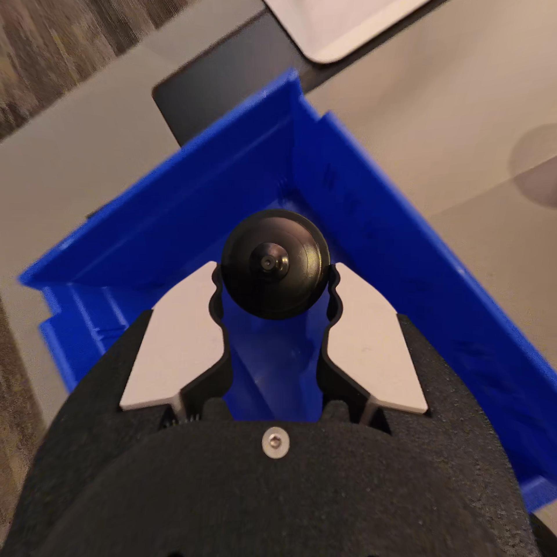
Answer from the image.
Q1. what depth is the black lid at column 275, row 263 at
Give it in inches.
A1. 4.7 inches

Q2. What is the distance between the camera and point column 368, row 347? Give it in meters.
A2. 0.077 meters

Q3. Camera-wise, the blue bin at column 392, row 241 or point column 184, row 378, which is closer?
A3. Point column 184, row 378

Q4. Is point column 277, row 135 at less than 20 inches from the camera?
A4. Yep

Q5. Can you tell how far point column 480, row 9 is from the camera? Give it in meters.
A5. 0.226 meters

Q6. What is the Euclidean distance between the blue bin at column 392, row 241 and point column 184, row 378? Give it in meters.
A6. 0.134 meters

